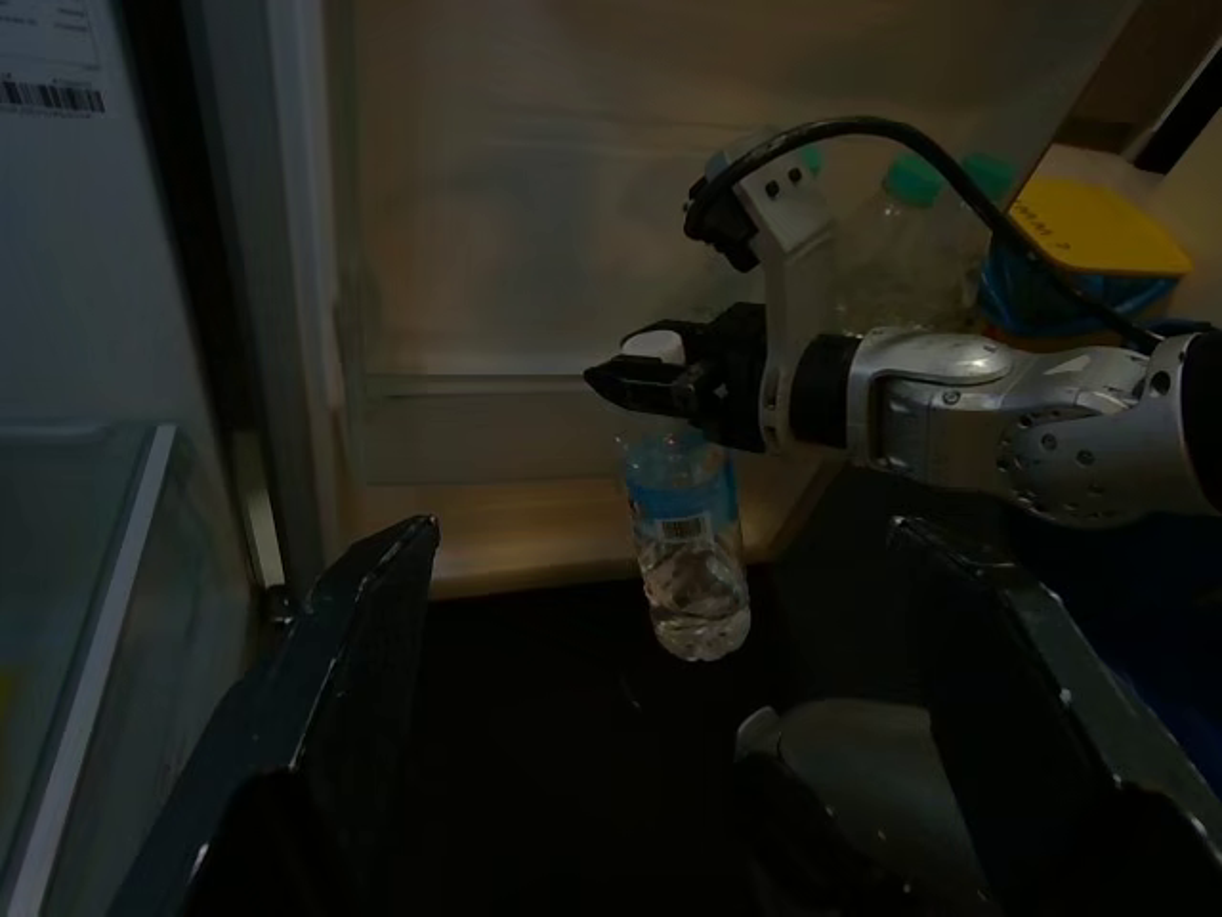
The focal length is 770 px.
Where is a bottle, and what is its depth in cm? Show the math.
Position in the image: (676, 472)
Opposite edges: (634, 543), (740, 527)
Apparent size = sqrt((740 - 634)^2 + (543 - 527)^2) = 107 px
Real size: about 6.3 cm
Distance = focal length * real size / apparent size = 770 * 6.3 / 107 = 45.3 cm
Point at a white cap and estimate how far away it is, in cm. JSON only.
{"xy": [663, 344], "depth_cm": 39.1}
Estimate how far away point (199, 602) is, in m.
0.60
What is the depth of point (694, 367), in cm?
37.3
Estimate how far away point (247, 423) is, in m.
0.54
